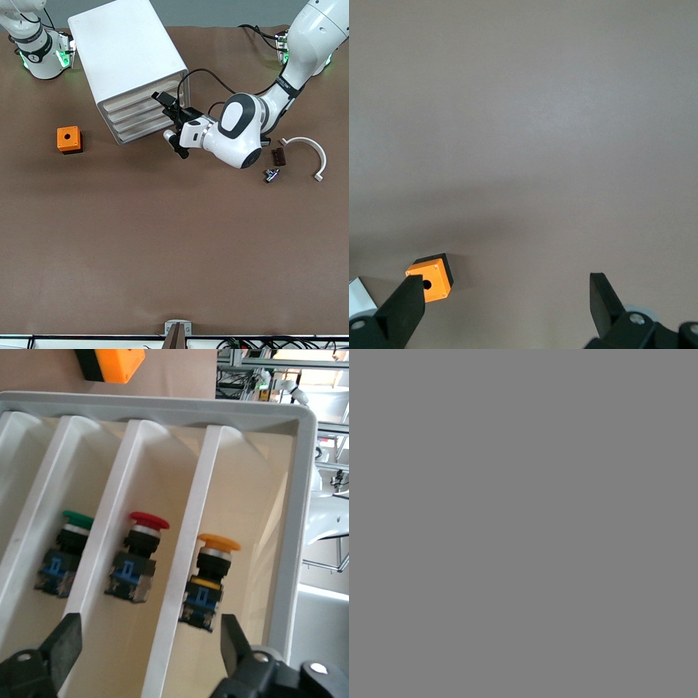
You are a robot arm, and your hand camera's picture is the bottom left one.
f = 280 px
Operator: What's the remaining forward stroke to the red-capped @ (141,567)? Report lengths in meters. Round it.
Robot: around 0.08 m
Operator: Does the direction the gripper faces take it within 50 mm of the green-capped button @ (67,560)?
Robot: no
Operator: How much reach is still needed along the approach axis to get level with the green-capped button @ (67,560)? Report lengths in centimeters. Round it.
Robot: around 9 cm
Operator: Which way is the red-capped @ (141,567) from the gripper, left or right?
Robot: left
